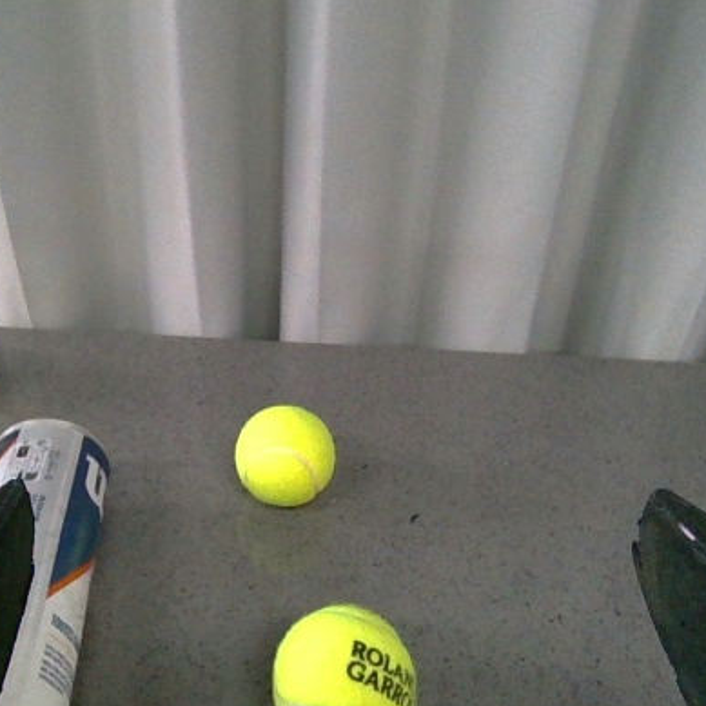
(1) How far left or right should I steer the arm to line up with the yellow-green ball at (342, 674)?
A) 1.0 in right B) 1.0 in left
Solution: A
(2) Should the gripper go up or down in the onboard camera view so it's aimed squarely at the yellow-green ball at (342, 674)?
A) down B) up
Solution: A
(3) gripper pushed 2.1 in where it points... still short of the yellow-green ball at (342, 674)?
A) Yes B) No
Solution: A
